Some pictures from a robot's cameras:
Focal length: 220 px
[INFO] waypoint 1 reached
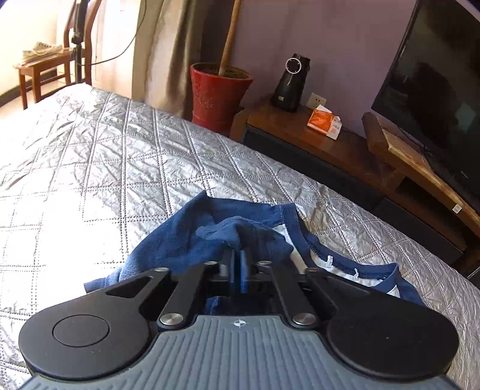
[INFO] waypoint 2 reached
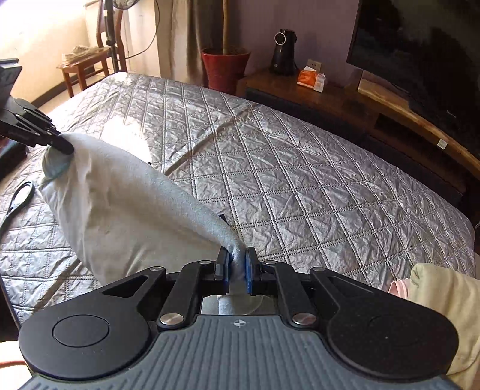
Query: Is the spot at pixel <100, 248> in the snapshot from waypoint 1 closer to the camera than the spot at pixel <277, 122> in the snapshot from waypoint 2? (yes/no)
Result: Yes
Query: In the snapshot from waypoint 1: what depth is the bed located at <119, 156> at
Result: 27.8 cm
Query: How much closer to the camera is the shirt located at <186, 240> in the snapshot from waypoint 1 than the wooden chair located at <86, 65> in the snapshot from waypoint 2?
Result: 77.0 cm
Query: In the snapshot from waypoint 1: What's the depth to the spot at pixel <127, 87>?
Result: 88.3 cm
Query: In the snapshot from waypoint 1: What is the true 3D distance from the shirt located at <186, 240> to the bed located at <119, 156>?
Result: 17.3 cm
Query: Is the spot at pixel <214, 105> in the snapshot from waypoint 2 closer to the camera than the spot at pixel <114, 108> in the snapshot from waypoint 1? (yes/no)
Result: No
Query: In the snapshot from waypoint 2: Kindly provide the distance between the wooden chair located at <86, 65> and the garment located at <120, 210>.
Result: 146.4 cm
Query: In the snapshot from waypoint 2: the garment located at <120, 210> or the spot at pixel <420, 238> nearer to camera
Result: The garment located at <120, 210>
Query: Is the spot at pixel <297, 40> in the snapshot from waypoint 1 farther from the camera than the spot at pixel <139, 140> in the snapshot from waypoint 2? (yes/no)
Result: Yes
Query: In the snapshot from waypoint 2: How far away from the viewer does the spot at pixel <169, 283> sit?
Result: 8.5 cm
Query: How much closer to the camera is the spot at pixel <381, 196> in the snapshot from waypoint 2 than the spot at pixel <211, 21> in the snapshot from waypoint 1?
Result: 52.4 cm
